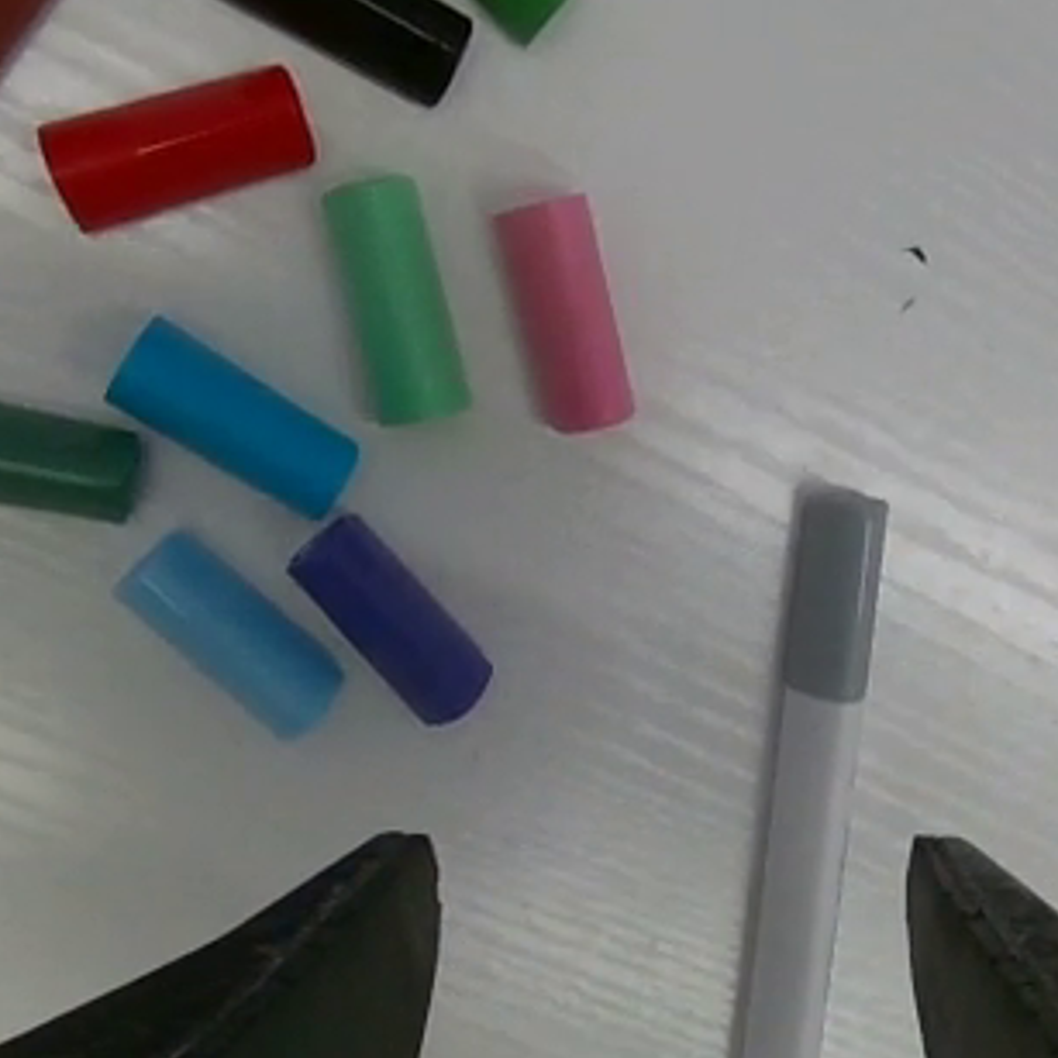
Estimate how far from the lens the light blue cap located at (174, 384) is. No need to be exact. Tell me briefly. Around 17 centimetres.
